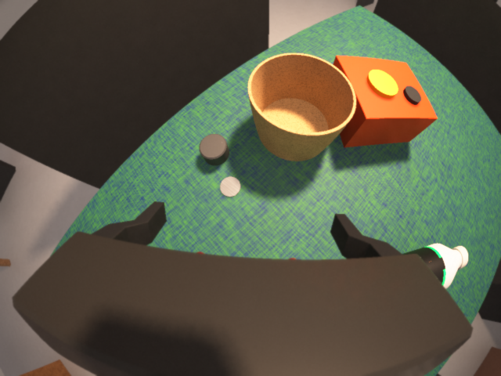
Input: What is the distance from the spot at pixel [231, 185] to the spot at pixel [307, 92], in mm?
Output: 149
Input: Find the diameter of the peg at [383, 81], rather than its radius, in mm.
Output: 38
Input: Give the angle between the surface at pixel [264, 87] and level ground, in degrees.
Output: 85
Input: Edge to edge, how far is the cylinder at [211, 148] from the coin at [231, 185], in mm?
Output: 18
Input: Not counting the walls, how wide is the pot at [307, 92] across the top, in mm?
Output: 99
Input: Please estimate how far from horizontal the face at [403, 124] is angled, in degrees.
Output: 90
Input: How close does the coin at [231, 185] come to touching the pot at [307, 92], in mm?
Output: 49
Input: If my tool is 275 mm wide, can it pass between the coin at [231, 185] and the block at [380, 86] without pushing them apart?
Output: no
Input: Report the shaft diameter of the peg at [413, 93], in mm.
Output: 24
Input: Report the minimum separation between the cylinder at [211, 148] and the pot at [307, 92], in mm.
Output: 36
